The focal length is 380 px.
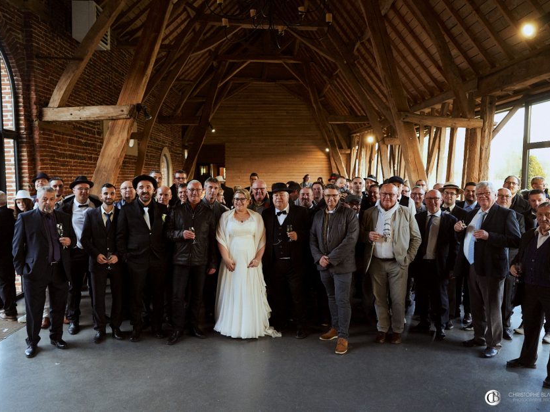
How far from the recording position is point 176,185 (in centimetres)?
602

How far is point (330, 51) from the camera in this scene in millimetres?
9436

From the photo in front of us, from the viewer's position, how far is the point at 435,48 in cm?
789

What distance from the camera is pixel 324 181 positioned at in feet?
55.7

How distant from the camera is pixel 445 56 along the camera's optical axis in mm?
6830

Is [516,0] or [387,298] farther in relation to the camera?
[516,0]

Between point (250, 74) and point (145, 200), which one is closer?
point (145, 200)

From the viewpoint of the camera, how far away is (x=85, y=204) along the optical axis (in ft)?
15.3

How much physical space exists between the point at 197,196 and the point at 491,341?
3.41 m

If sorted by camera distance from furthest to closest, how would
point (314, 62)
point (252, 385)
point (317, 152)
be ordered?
1. point (317, 152)
2. point (314, 62)
3. point (252, 385)

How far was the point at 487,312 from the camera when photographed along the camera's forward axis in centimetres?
379

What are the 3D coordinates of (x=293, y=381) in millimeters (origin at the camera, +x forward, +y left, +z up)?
(3360, -166, -1552)

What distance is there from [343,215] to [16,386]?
3.37 meters

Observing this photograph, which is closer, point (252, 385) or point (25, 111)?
point (252, 385)

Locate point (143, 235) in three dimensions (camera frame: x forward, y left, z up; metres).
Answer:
(4.14, 1.43, -0.32)

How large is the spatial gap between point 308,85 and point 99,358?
38.9 ft

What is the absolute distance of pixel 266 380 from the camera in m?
3.39

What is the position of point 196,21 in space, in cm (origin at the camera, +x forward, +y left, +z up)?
(896, 185, 434)

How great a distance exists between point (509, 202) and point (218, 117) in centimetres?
1394

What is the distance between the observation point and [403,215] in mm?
4030

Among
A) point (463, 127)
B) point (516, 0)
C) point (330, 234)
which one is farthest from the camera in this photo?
point (463, 127)

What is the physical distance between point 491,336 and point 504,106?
564cm

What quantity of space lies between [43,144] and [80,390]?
4105 mm
